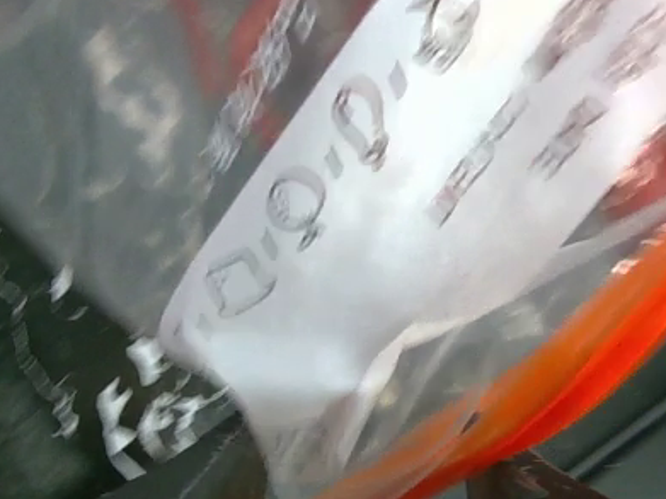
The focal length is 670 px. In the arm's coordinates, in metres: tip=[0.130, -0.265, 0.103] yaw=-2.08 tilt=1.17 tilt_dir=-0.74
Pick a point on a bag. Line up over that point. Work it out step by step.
Bag: pixel (407, 184)
Spot straight below the gripper: (365, 434)
Error right in the image ≈ -0.020 m (measured in the arm's xy plane; from this camera angle, the point appears right of the landing spot)
Error up in the image ≈ 0.032 m
Image right, in the arm's axes = (cos(yaw), sin(yaw)) = (cos(-2.08), sin(-2.08)) = (-0.487, -0.873)
Image up, in the arm's axes = (-sin(yaw), cos(yaw)) = (0.873, -0.487)
Move = error right · image right + error up · image up = -0.020 · (-0.487, -0.873) + 0.032 · (0.873, -0.487) = (0.038, 0.002) m
Goal = tip + move = (0.130, -0.265) + (0.038, 0.002) = (0.168, -0.263) m
Distance to move = √(0.038² + 0.002²) = 0.038 m
Lined up to begin with (within 0.02 m)? 0.038 ≥ 0.02, so no
